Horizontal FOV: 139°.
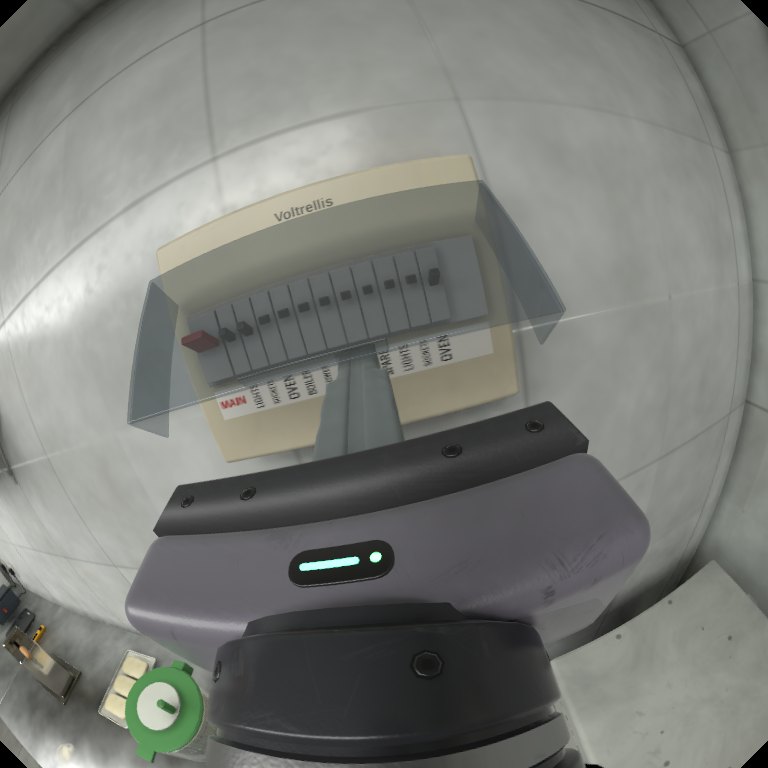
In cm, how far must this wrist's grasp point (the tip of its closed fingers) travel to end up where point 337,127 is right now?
29.8

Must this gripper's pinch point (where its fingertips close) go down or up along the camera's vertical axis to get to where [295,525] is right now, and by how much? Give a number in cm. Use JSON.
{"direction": "down", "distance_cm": 4.0}

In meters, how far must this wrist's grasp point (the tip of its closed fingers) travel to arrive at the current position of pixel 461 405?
0.143

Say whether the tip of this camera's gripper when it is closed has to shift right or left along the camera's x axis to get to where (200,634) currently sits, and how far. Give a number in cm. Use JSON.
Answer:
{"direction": "left", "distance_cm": 2.0}

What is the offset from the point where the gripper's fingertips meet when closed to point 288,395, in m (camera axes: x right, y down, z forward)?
(-0.076, 0.020, 0.099)

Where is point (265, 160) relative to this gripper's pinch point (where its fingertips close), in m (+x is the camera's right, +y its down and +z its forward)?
(-0.122, -0.246, 0.095)

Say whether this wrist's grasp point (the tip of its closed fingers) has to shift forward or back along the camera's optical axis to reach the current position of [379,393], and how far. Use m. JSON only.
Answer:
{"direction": "back", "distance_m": 0.061}

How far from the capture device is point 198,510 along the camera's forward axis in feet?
0.220

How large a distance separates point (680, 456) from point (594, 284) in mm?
446

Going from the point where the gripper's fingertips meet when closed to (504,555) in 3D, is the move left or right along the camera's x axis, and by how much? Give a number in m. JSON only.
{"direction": "right", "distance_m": 0.032}

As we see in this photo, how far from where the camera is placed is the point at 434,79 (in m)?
0.254

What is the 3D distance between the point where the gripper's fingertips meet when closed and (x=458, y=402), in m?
0.140

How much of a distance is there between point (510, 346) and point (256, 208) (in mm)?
265

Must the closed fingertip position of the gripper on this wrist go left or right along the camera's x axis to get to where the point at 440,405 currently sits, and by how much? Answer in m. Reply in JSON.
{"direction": "right", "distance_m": 0.066}

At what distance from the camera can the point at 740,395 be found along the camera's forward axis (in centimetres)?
40.8

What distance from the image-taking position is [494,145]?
0.284 meters

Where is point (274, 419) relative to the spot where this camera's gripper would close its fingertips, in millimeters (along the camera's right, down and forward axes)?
(-93, 44, 106)

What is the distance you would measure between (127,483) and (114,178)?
1.580 feet

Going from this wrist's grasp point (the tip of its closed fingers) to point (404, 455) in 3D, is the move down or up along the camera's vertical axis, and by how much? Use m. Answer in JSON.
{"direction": "down", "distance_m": 0.026}

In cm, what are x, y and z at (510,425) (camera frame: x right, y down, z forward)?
(3.0, 1.0, 7.1)
